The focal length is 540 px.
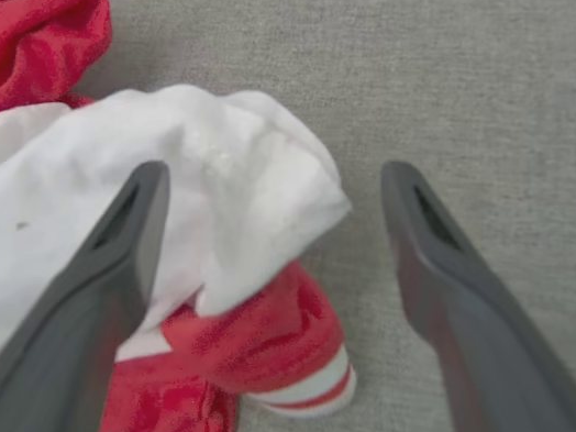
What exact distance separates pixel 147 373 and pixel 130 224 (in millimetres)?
69

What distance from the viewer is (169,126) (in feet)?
0.360

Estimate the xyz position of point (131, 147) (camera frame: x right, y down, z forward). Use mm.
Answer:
(-34, -15, 113)

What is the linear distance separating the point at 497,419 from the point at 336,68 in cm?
13.9

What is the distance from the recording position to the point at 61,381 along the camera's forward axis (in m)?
0.068

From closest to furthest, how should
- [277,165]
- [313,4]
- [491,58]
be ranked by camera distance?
[277,165] → [491,58] → [313,4]

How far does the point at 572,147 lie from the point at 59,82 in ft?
0.526

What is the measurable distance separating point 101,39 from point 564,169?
15.2cm

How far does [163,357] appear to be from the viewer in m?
0.141

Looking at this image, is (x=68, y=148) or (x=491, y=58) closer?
(x=68, y=148)

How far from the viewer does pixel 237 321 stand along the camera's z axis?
129mm

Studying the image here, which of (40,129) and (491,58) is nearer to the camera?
(40,129)

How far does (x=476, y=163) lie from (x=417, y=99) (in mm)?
29

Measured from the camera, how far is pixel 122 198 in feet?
0.307

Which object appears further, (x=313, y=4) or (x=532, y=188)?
(x=313, y=4)

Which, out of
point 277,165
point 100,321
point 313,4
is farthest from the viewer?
point 313,4

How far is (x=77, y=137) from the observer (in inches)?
4.66

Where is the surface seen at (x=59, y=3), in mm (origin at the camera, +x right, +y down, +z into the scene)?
(-77, -72, 171)

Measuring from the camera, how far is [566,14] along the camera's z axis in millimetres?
172

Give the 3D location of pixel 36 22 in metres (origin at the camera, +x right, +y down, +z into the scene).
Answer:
(-0.085, -0.065, 0.170)

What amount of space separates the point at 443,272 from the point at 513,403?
2.0cm

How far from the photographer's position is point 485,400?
0.230 feet

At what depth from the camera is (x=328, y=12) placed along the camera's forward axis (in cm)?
19.6
